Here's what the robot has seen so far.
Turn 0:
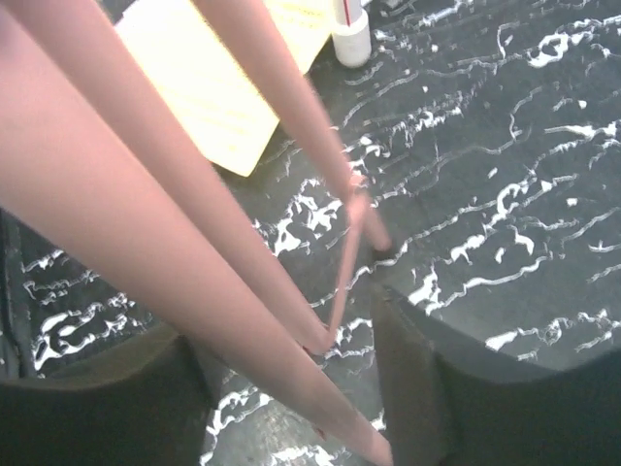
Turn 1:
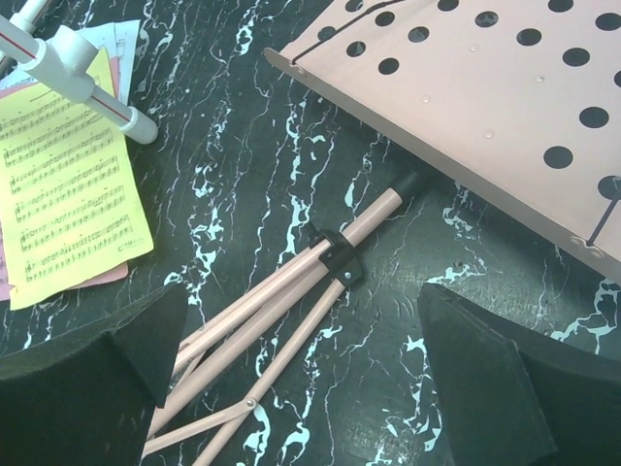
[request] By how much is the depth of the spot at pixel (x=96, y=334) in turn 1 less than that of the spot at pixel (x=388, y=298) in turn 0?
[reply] 3.0 cm.
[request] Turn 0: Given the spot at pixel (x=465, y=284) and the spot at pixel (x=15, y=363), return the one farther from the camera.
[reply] The spot at pixel (x=15, y=363).
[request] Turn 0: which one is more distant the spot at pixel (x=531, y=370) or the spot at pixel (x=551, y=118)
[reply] The spot at pixel (x=551, y=118).
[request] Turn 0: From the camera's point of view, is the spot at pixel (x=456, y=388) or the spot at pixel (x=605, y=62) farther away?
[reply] The spot at pixel (x=605, y=62).
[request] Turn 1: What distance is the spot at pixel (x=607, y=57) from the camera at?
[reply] Roughly 33.9 cm.
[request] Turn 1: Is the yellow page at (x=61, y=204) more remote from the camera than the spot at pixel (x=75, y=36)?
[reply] Yes.
